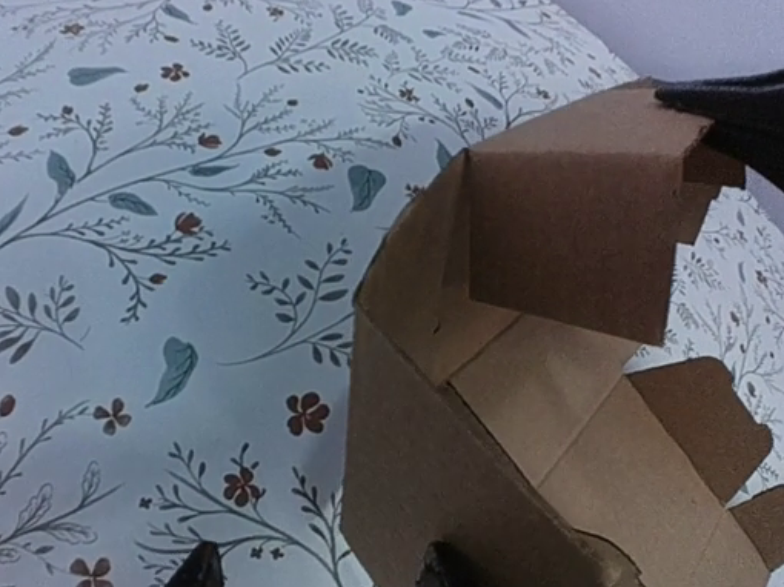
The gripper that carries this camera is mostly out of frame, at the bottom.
[request] How far sideways must you move the gripper to be aligned with the cardboard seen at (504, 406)?
[reply] right by 7.4 centimeters
[request] How far forward must the end effector still travel before its fingertips draw level with the cardboard?
[reply] 10.4 centimeters
